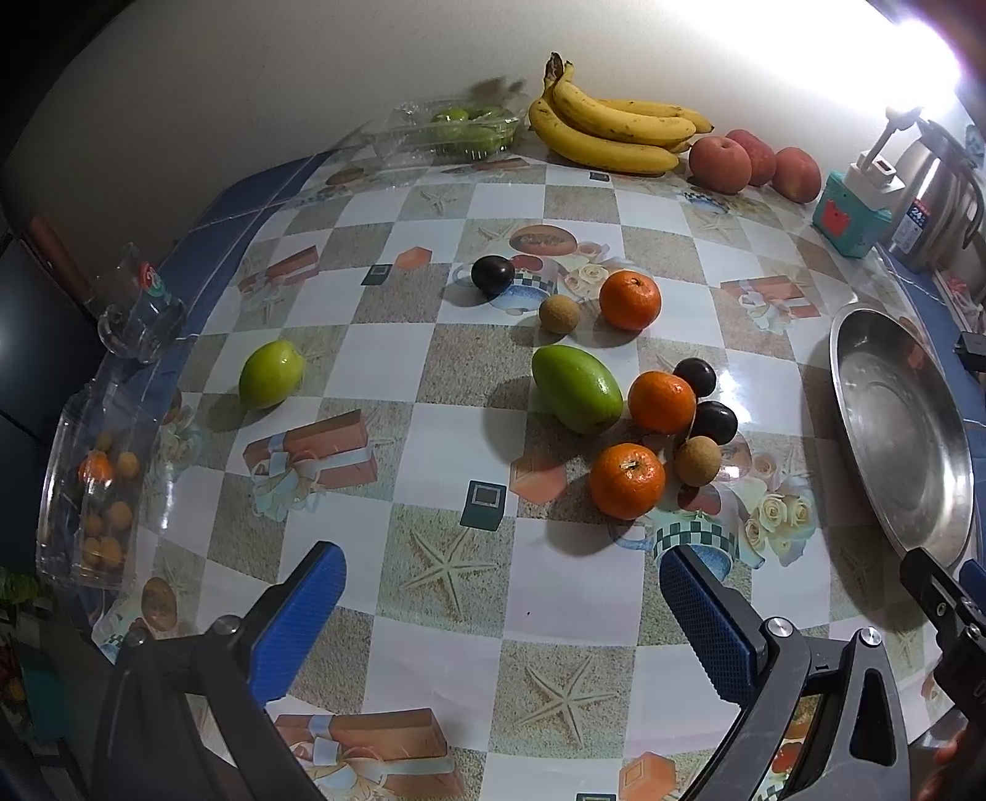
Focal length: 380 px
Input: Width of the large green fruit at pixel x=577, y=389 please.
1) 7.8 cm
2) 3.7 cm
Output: 2) 3.7 cm
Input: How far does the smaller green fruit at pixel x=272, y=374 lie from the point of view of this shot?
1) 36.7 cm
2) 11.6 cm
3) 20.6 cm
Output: 3) 20.6 cm
